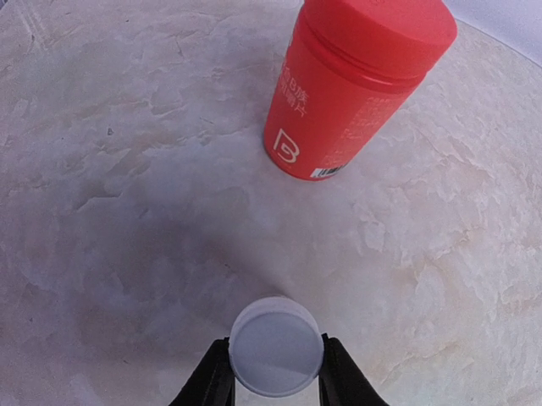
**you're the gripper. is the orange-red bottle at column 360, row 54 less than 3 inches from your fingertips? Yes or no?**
No.

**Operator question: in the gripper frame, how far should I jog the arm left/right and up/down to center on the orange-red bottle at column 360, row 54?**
1.0 inches to the right / 3.6 inches up.

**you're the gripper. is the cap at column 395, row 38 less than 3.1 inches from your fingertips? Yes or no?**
No.

